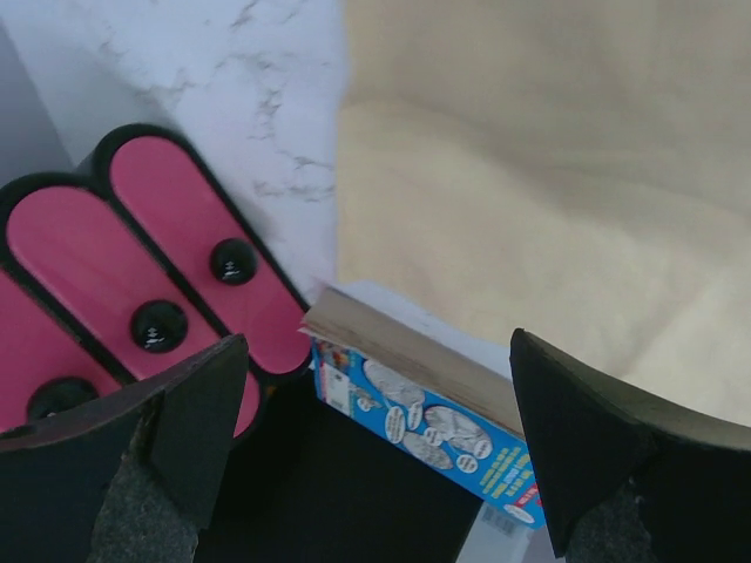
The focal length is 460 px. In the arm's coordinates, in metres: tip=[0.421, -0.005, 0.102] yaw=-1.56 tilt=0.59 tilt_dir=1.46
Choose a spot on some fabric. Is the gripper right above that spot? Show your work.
Fabric: at (546, 155)
Going straight down, the gripper lands at: (489, 202)
Offset right in the picture ≈ 0.017 m
Offset up in the picture ≈ 0.030 m
Picture right, in the arm's axes = (cos(yaw), sin(yaw)) = (cos(-1.56), sin(-1.56)) = (0.011, -1.000)
Picture up, in the arm's axes = (-sin(yaw), cos(yaw)) = (1.000, 0.011)
Move = offset right × picture right + offset up × picture up = 0.017 × (0.011, -1.000) + 0.030 × (1.000, 0.011) = (0.030, -0.017) m
New position = tip + move = (0.421, -0.005) + (0.030, -0.017) = (0.451, -0.022) m
Distance to move = √(0.030² + (-0.017)²) = 0.034 m
Lined up (within 0.02 m)? 0.034 ≥ 0.02, so no
